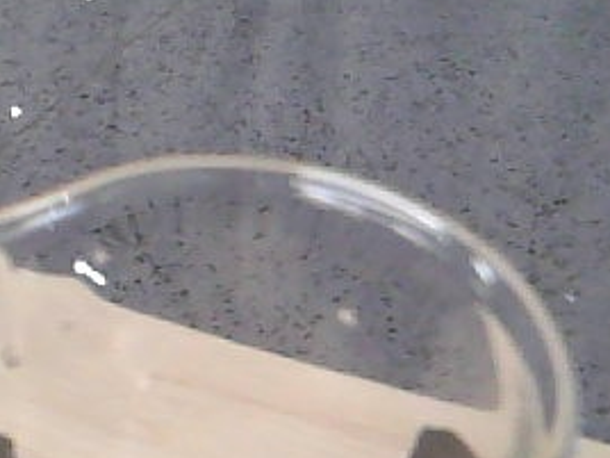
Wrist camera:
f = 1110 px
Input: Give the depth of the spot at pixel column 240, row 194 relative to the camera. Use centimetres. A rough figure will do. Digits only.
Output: 8
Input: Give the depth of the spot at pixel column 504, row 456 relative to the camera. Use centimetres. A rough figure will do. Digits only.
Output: 9
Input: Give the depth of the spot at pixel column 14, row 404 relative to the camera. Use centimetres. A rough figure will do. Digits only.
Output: 9
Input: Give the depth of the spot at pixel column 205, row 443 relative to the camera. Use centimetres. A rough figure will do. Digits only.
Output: 10
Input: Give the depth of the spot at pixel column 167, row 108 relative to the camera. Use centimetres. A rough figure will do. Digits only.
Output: 38
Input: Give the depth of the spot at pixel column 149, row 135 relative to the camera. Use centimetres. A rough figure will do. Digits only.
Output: 36
